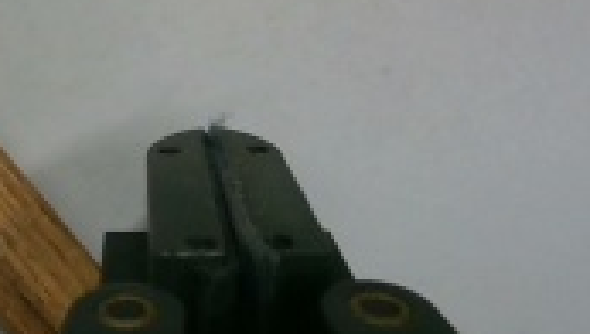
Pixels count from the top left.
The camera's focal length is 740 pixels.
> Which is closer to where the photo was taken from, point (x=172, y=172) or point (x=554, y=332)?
Point (x=172, y=172).
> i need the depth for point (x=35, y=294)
~0.096 m.
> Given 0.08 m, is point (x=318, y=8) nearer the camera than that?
No.
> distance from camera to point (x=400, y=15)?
~0.136 m.
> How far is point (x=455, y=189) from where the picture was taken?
~0.129 m.
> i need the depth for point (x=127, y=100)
~0.113 m.
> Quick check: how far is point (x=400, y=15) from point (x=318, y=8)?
~0.015 m.
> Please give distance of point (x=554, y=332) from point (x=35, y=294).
~0.081 m.
